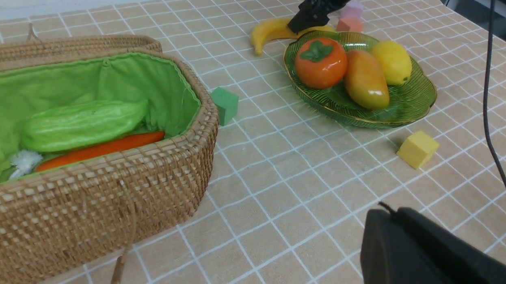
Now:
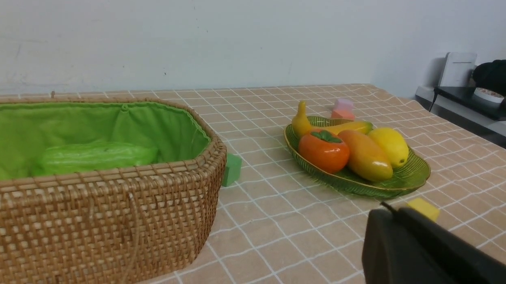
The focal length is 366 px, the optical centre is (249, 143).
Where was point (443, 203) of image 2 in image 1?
[445, 128]
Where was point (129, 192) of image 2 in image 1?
[119, 179]
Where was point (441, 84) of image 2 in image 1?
out of view
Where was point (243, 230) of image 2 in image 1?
[241, 176]
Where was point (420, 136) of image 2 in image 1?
[432, 43]
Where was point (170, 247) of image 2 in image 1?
[169, 210]
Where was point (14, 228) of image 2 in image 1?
[13, 226]
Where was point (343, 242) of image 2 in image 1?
[339, 182]
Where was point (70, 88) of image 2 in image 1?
[50, 9]
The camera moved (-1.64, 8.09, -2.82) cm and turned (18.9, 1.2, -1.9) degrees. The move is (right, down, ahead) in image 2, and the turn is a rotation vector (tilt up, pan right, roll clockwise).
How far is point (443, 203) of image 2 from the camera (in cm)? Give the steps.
Same point in image 1: (445, 128)
Lens distortion: small
Corrected for the turn = (445, 128) rotated by (-18.9, -1.2, 1.9) degrees = (442, 258)
Parallax in y = 258 - 203 = 55 px
Pixels from centre = 258 - 143 = 115 px
Depth = (focal length * move down - pixels from centre * move ahead) / parallax = (366 * 8.09 - 115 * (-2.82)) / 55 = (2960.94 - (-324.3)) / 55 = 3285.24 / 55 = 59.7 cm
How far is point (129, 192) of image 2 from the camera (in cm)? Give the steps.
Same point in image 1: (119, 179)
Lens distortion: small
Corrected for the turn = (119, 179) rotated by (-18.9, -1.2, 1.9) degrees = (94, 306)
Parallax in y = 306 - 192 = 114 px
Pixels from centre = 306 - 143 = 163 px
Depth = (focal length * move down - pixels from centre * move ahead) / parallax = (366 * 8.09 - 163 * (-2.82)) / 114 = (2960.94 - (-459.66)) / 114 = 3420.6 / 114 = 30.0 cm
